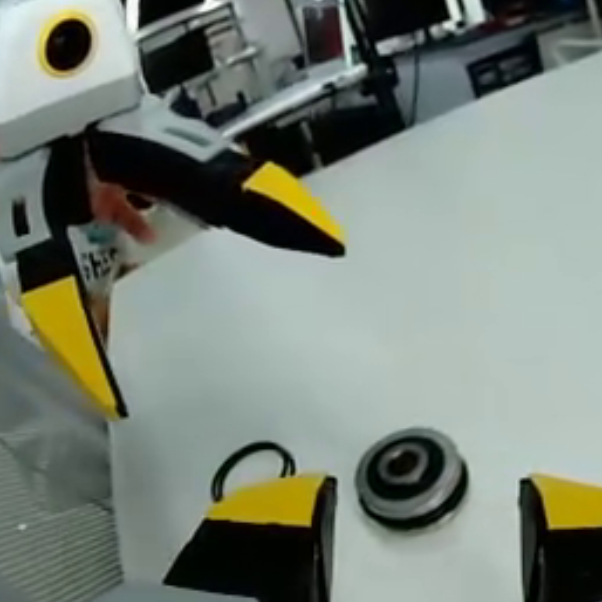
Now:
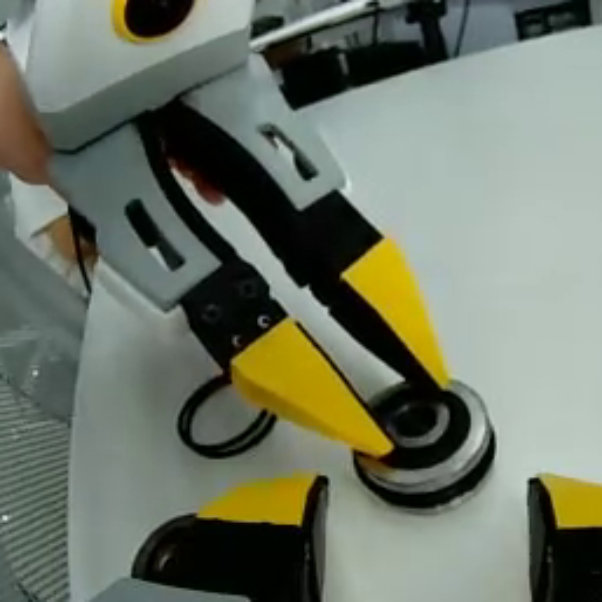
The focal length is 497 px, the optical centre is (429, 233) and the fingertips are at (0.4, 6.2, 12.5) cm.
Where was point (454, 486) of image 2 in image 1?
[439, 508]
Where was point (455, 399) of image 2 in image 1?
[431, 443]
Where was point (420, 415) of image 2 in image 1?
[404, 459]
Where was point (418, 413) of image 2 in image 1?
[402, 458]
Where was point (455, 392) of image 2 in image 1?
[431, 438]
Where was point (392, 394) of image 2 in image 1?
[380, 445]
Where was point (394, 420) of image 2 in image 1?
[383, 463]
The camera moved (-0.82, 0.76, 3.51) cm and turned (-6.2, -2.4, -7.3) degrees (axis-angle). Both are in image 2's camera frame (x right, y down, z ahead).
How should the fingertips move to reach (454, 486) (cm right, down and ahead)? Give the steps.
Same point in image 1: (439, 508)
Lens distortion: too large to triangulate
Depth ≈ 12.4 cm
Right of the camera ≈ 0.7 cm
Down from the camera ≈ 6.9 cm
From the fingertips = (right, down, depth) - fingertips = (0.7, 6.9, 12.4) - (0.4, 6.2, 12.5) = (0.3, 0.7, -0.1) cm
If I closed now, would that point be between the fingertips? yes
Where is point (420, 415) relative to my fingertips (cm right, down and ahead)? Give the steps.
Same point in image 1: (404, 459)
Lens distortion: too large to triangulate
Depth ≈ 13.8 cm
Right of the camera ≈ -0.3 cm
Down from the camera ≈ 5.3 cm
From the fingertips = (right, down, depth) - fingertips = (-0.3, 5.3, 13.8) - (0.4, 6.2, 12.5) = (-0.7, -0.9, 1.3) cm
If I closed now, would that point be between the fingertips? maybe
